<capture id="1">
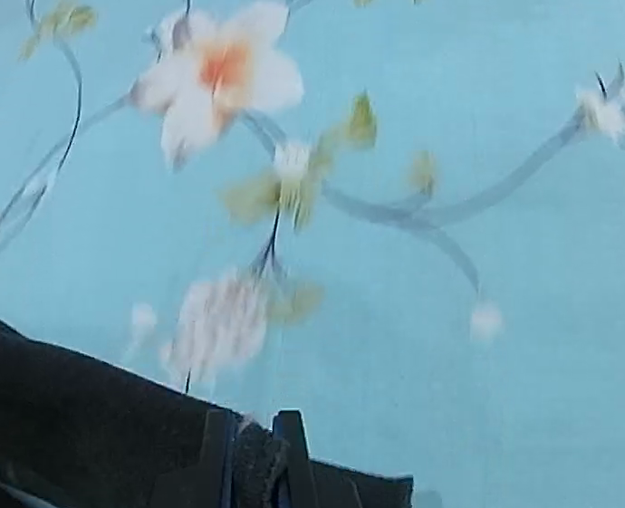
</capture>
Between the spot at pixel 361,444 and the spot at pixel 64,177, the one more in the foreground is the spot at pixel 361,444.
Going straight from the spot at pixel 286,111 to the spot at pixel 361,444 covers 16.3 cm.
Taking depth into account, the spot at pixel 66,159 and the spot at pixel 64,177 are 1.2 cm apart.
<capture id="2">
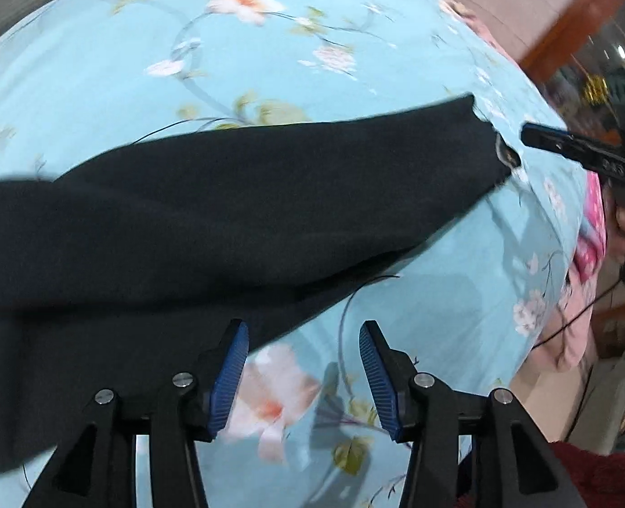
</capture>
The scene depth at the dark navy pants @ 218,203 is 16.0 cm.
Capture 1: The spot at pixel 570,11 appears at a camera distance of 23.1 cm.
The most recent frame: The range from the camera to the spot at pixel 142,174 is 14.8 cm.
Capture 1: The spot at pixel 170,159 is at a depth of 27.9 cm.
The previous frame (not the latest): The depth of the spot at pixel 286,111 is 27.1 cm.
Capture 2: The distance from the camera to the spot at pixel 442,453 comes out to 4.7 cm.
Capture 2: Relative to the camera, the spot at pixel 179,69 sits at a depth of 18.4 cm.
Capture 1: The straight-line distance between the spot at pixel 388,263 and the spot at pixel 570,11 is 15.5 cm.
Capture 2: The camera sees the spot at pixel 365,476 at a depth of 14.8 cm.
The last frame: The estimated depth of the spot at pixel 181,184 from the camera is 15.6 cm.
